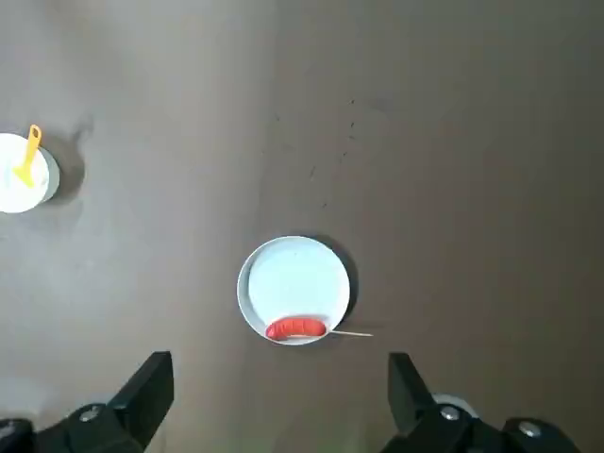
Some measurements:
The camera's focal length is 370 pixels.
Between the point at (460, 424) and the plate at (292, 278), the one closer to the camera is the point at (460, 424).
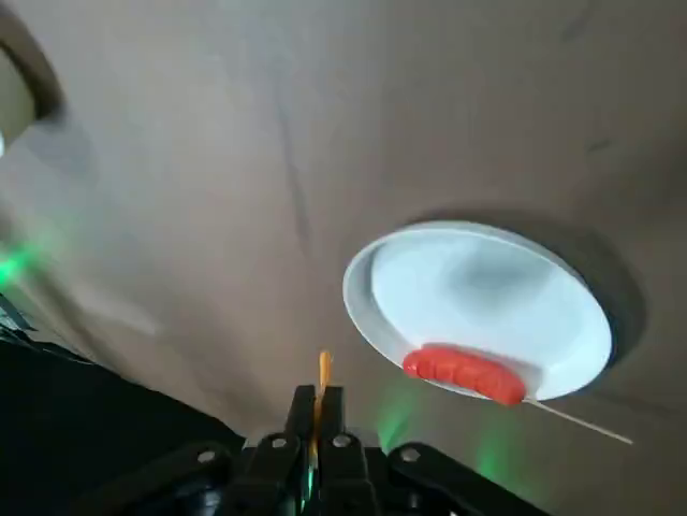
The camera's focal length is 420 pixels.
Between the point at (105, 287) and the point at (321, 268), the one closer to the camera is the point at (321, 268).
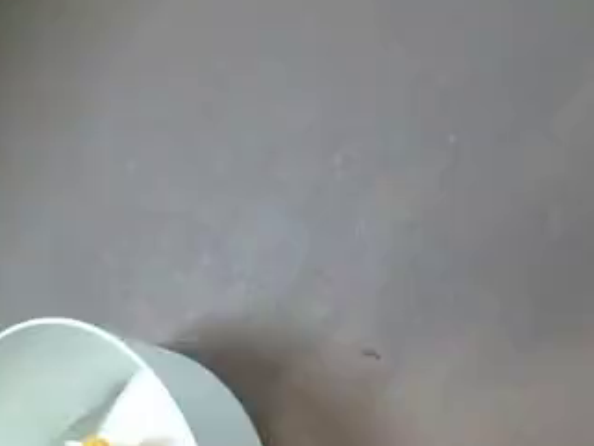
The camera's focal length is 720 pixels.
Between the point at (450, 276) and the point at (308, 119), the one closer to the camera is the point at (450, 276).
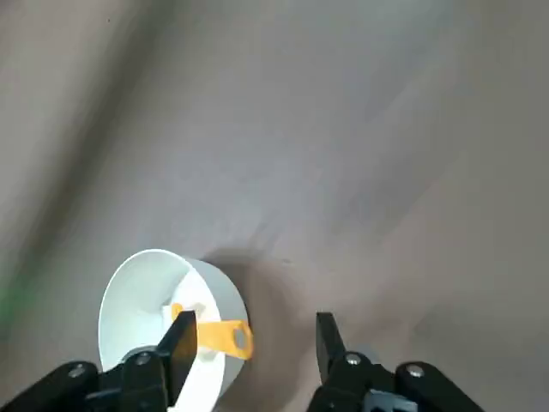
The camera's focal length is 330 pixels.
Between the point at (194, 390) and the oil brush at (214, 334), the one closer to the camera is the oil brush at (214, 334).
